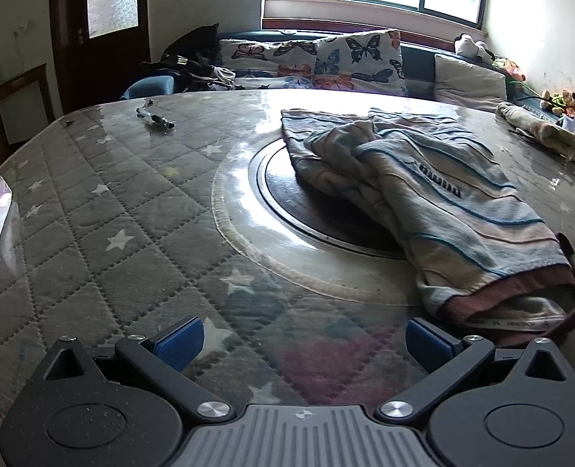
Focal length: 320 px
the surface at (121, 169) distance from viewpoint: 31 cm
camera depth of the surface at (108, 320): 16 cm
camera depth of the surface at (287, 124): 39 cm
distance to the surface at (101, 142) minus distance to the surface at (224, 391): 24 cm
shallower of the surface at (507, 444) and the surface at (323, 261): the surface at (507, 444)
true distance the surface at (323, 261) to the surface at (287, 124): 24 cm
